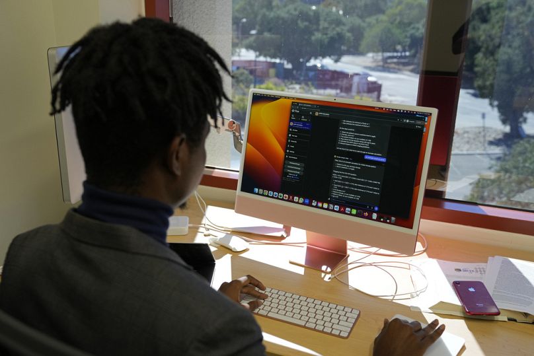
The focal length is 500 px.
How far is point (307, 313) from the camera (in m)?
1.221
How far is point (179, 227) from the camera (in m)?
1.690
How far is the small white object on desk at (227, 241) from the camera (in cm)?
159.1
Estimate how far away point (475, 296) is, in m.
1.281
